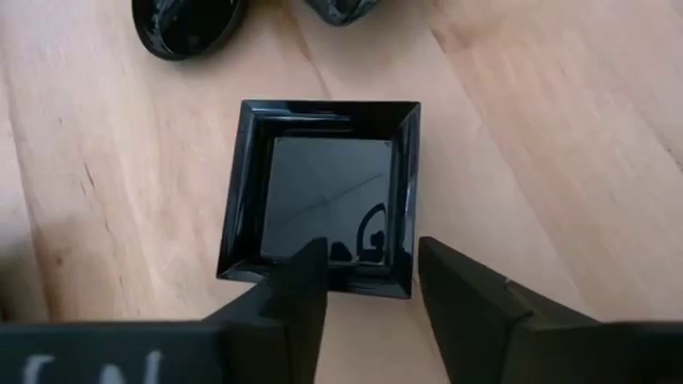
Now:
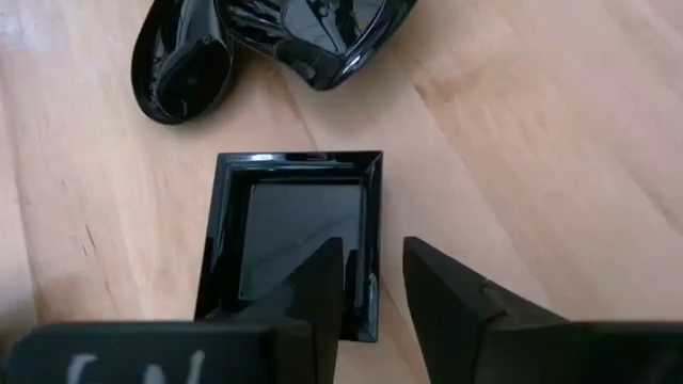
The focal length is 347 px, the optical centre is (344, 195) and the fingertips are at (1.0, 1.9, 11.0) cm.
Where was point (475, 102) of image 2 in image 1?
[494, 50]
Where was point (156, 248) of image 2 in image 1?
[157, 188]
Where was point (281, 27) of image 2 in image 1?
out of view
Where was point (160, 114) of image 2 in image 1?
[162, 50]
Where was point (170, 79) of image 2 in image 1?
[174, 12]
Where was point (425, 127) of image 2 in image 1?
[441, 74]
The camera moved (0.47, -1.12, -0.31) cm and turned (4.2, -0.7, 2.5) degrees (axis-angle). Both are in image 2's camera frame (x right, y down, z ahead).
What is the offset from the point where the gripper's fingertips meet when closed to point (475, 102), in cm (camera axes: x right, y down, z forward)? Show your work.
In image 1: (494, 50)
Lens distortion: small
With the camera's turn undone = (494, 50) rotated by (-4.2, 0.7, -2.5) degrees = (489, 72)
Parallax in y = 72 - 102 = -30 px
Pixels from centre = 72 - 195 = -123 px
Depth = (focal length · move down - pixels from centre · move ahead) / parallax = (347 · (-1.12) - (-123) · (-0.31)) / (-30) = (-388.64 - 38.13) / (-30) = -426.77 / (-30) = 14.2 cm
Right of the camera = (x - centre x) · depth / focal length = (475 - 344) · 14.2 / 347 = 5.4 cm
Down from the camera = (y - centre y) · depth / focal length = (102 - 195) · 14.2 / 347 = -3.8 cm
Offset = (right, down, depth) - fingertips = (5.4, -3.8, 14.2) - (1.0, 1.9, 11.0) = (4.4, -5.7, 3.2) cm
Between the fingers? no
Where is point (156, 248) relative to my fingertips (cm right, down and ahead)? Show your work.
In image 1: (157, 188)
Lens distortion: small
With the camera's turn undone = (157, 188) rotated by (-4.2, 0.7, -2.5) degrees = (162, 221)
Parallax in y = 221 - 248 = -27 px
Pixels from centre = 221 - 195 = 26 px
Depth = (focal length · move down - pixels from centre · move ahead) / parallax = (347 · (-1.12) - 26 · (-0.31)) / (-27) = (-388.64 - (-8.06)) / (-27) = -380.58 / (-27) = 14.1 cm
Right of the camera = (x - centre x) · depth / focal length = (156 - 344) · 14.1 / 347 = -7.6 cm
Down from the camera = (y - centre y) · depth / focal length = (248 - 195) · 14.1 / 347 = 2.2 cm
Offset = (right, down, depth) - fingertips = (-7.6, 2.2, 14.1) - (1.0, 1.9, 11.0) = (-8.6, 0.3, 3.1) cm
Between the fingers? no
